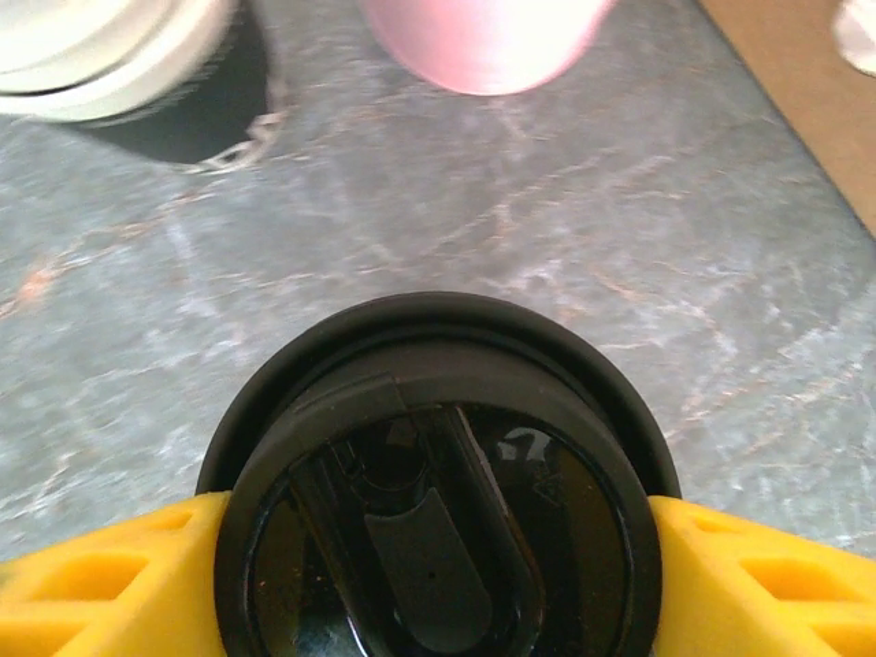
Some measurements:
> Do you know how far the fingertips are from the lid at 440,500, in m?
0.014 metres
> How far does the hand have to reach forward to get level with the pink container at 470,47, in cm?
14.6 centimetres
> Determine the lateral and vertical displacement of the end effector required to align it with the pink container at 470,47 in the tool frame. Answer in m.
right: 0.009 metres, up: 0.078 metres
